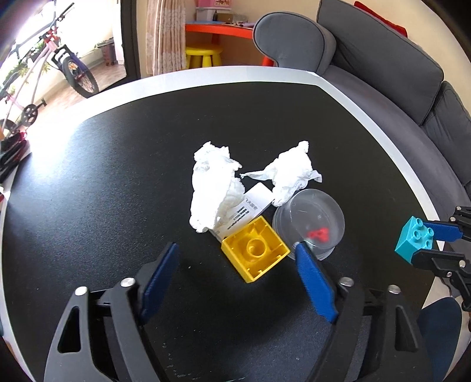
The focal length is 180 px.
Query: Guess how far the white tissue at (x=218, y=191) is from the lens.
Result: Approximately 10.9 cm.
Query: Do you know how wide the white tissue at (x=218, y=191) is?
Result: Around 3.4 cm, I'd say.
